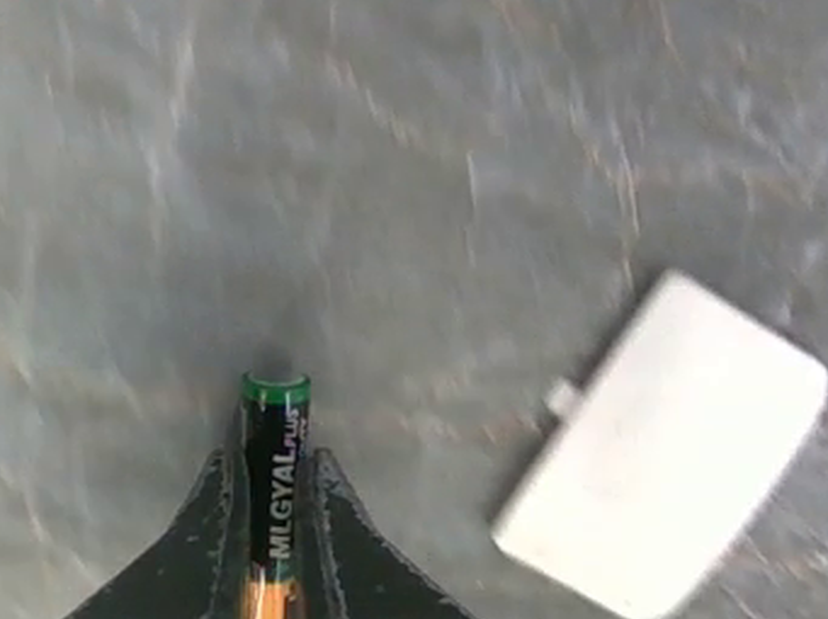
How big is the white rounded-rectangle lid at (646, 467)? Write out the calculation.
Real size ≈ 4.9 cm
Endpoints: (571, 588), (743, 312)
Apparent size = √((743 - 571)² + (588 - 312)²) = 325 px
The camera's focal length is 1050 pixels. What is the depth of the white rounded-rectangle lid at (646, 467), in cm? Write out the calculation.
Distance = focal length × real size / apparent size = 1050 × 4.9 / 325 = 15.8 cm
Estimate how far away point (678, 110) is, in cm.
14.7
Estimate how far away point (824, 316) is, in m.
0.161
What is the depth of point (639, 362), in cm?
15.5
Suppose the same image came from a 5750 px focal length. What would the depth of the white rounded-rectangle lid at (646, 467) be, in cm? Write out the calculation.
Distance = focal length × real size / apparent size = 5750 × 4.9 / 325 = 86.7 cm
